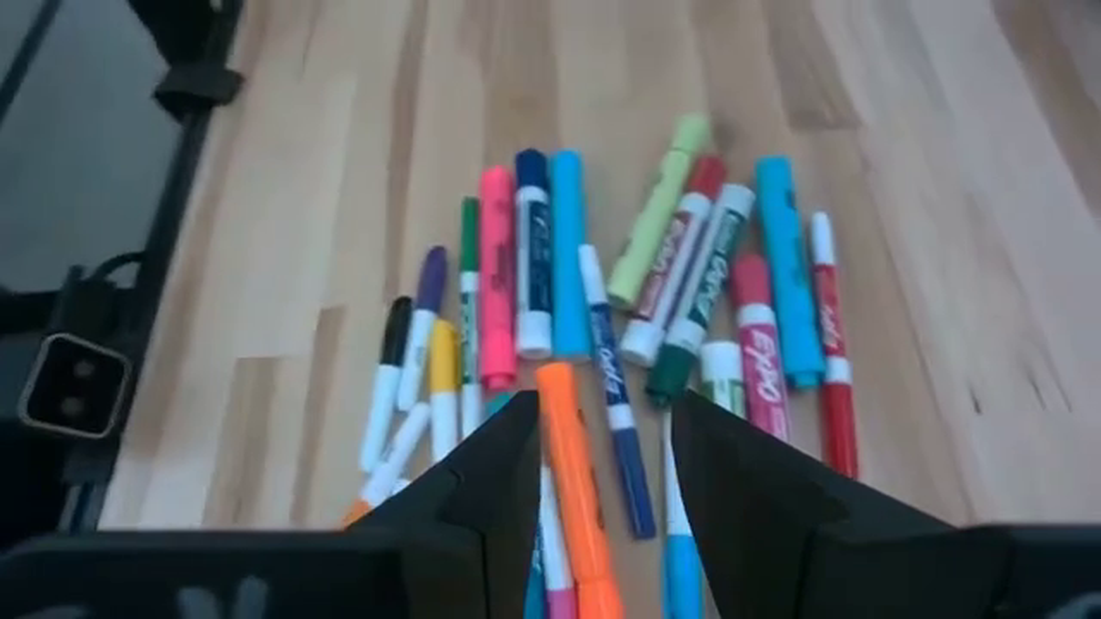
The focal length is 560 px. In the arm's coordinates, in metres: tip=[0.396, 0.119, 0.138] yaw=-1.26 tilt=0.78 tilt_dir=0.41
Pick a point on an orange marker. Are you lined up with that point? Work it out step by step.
Orange marker: pixel (572, 482)
Spot straight below the gripper: (612, 492)
Offset right in the image: about -0.017 m
Offset up in the image: about 0.003 m
Image right, in the arm's axes = (cos(yaw), sin(yaw)) = (cos(-1.26), sin(-1.26)) = (0.306, -0.952)
Image up, in the arm's axes = (-sin(yaw), cos(yaw)) = (0.952, 0.306)
Move = offset right * image right + offset up * image up = -0.017 * (0.306, -0.952) + 0.003 * (0.952, 0.306) = (-0.002, 0.017) m
New position = tip + move = (0.396, 0.119) + (-0.002, 0.017) = (0.394, 0.136) m
Distance to move = sqrt((-0.002)^2 + 0.017^2) = 0.017 m
Lined up (within 0.02 m)? 0.017 < 0.02, so yes
